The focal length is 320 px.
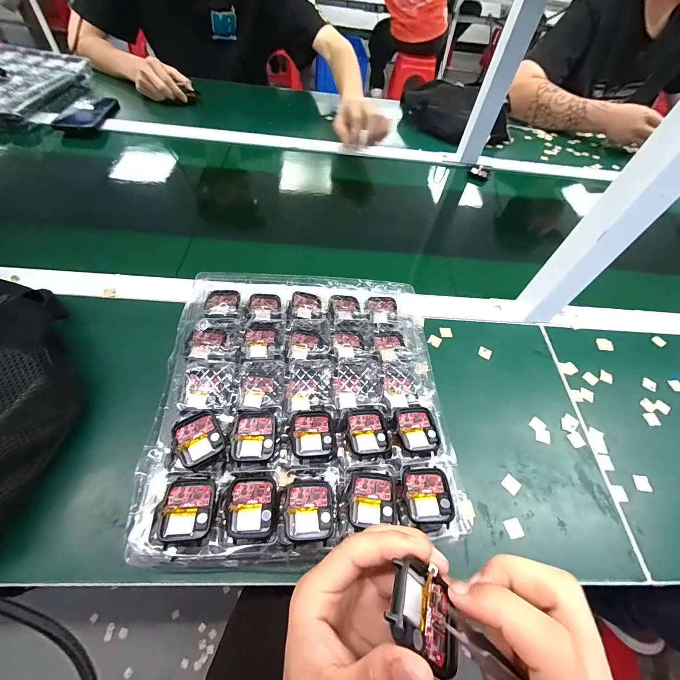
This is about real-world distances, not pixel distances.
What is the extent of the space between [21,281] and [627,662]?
4.462ft

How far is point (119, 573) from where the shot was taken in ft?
0.875

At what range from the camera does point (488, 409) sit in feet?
1.256

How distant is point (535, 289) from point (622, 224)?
123mm

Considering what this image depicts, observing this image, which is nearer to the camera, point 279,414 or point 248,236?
point 279,414

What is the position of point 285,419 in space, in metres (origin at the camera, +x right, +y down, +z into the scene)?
(-0.051, 0.074, 0.297)

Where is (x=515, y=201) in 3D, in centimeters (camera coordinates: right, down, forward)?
(67.1, -52.8, 121.9)

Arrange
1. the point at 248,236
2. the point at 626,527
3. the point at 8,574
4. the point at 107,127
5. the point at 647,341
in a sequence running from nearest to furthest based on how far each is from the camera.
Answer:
the point at 8,574 < the point at 626,527 < the point at 647,341 < the point at 107,127 < the point at 248,236

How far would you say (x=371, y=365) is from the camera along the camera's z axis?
0.342 meters

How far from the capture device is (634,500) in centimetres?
33.7

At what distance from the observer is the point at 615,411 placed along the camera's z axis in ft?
1.296

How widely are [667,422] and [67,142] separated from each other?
1.123m

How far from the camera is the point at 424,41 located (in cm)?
214.9

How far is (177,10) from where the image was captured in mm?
835

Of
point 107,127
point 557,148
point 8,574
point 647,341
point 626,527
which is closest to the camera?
point 8,574

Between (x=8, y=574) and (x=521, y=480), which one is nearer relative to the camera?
(x=8, y=574)

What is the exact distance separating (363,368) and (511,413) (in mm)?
193

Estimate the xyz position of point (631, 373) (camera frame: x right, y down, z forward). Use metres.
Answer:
(0.391, 0.045, 0.427)

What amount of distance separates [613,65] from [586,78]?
132 mm

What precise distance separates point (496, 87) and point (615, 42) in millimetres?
617

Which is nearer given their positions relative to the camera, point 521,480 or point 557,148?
point 521,480

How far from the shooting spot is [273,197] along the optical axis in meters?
1.135

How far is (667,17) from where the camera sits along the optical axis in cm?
78.2
